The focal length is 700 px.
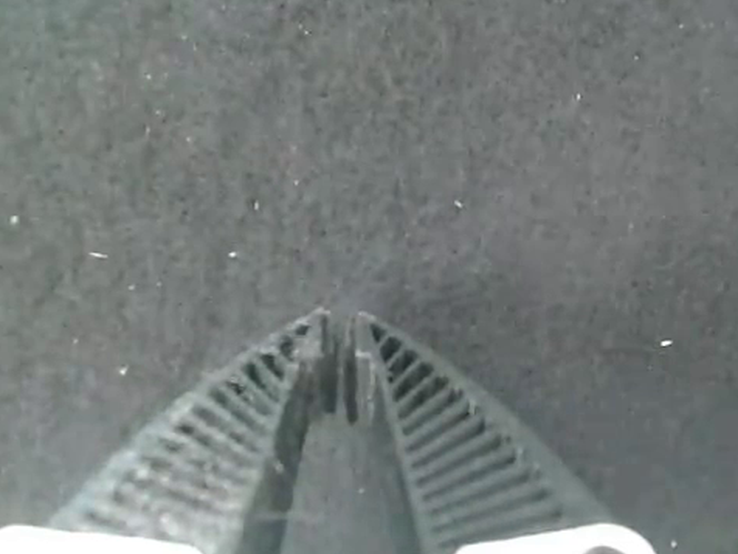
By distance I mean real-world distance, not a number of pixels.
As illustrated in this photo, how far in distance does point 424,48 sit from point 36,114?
82mm

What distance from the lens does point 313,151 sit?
0.14 m

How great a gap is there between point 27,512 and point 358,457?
0.07m

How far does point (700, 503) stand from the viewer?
5.26 inches

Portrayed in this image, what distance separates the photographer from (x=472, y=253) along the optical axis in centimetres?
13.9

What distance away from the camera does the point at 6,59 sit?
0.15 m

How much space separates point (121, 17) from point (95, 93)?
1.7 cm

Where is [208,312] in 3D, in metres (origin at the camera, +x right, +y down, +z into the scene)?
(-0.033, 0.007, 0.144)

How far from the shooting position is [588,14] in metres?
0.14

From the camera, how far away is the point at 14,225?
14.9cm

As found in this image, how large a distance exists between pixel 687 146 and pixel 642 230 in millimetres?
19

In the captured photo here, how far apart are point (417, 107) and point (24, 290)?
0.294 feet

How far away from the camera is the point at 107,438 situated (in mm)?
146

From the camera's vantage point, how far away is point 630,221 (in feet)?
0.45

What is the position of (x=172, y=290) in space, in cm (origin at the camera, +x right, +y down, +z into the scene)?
(-4.0, 0.3, 14.5)

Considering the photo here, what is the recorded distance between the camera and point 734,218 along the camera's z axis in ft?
0.44

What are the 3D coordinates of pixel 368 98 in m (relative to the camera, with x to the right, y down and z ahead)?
(0.000, -0.036, 0.141)

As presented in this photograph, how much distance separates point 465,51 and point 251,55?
44mm
